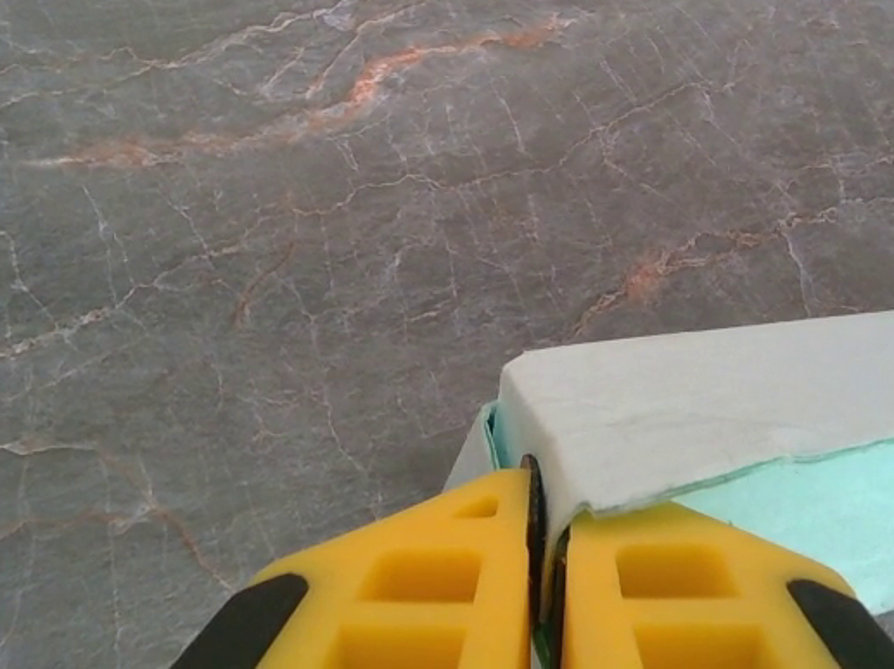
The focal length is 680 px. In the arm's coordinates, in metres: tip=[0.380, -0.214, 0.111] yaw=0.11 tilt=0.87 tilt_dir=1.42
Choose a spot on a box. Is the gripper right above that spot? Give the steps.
Box: at (804, 401)
Going straight down, the gripper lands at: (437, 516)
Offset right in the picture ~ 0.038 m
Offset up in the picture ~ 0.014 m
Picture right, in the arm's axes = (cos(yaw), sin(yaw)) = (cos(0.11), sin(0.11)) = (0.994, 0.110)
Picture up, in the arm's axes = (-sin(yaw), cos(yaw)) = (-0.110, 0.994)
Move = offset right * picture right + offset up * picture up = 0.038 * (0.994, 0.110) + 0.014 * (-0.110, 0.994) = (0.036, 0.018) m
Target = tip + move = (0.380, -0.214) + (0.036, 0.018) = (0.416, -0.196) m
Length of the move = sqrt(0.036**2 + 0.018**2) = 0.040 m
Lined up (within 0.02 m)? 0.040 >= 0.02, so no
